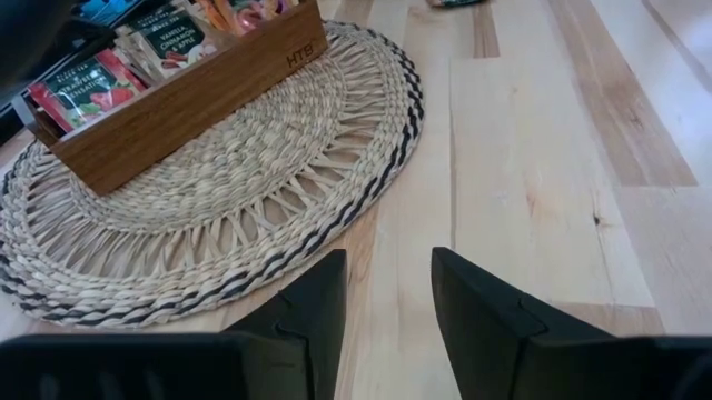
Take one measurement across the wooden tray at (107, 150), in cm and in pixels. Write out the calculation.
Real size ≈ 20.7 cm
Edge pixels: (50, 149), (305, 64)
Size in the image = √((305 − 50)² + (149 − 64)²) = 269 px
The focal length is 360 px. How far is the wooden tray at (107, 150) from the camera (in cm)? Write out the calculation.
Distance from the camera = focal length × real size / size in the image = 360 × 20.7 / 269 = 27.7 cm
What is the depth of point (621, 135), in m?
0.229
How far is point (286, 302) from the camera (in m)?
0.071
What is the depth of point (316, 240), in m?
0.213
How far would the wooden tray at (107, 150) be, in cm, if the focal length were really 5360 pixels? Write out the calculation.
Distance from the camera = focal length × real size / size in the image = 5360 × 20.7 / 269 = 412.5 cm
